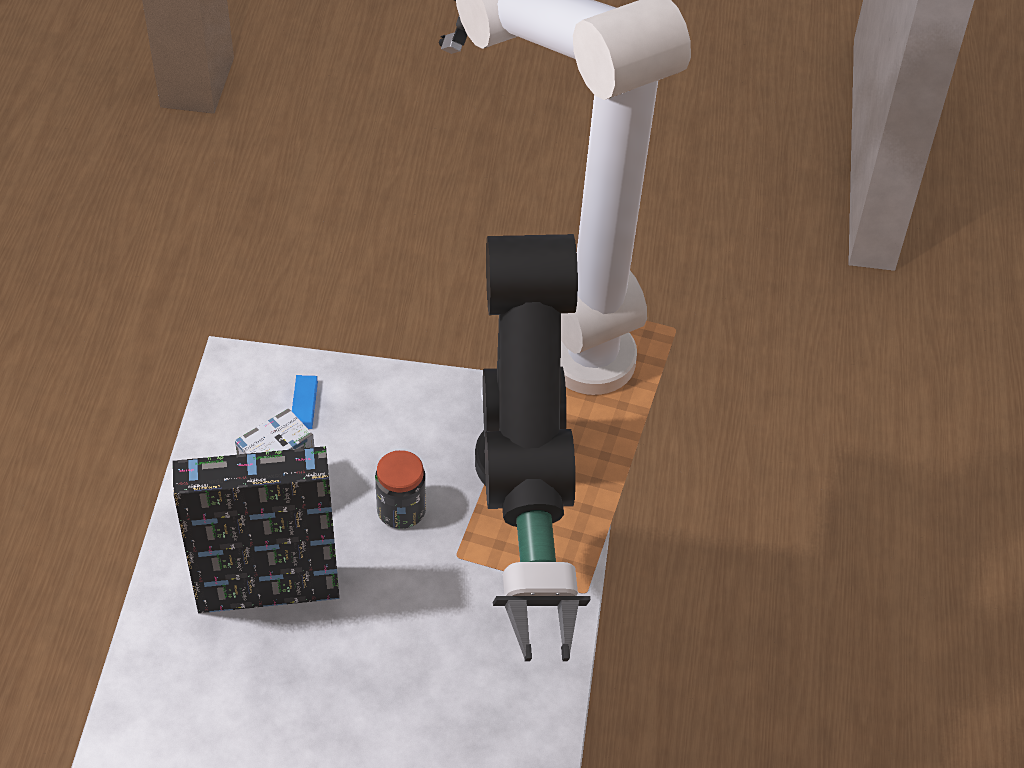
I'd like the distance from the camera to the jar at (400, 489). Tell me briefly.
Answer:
It's roughly 2.56 m from the lens.
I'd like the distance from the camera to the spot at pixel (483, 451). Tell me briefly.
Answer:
It's roughly 2.69 m from the lens.
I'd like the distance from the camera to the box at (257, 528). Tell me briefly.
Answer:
It's roughly 2.40 m from the lens.
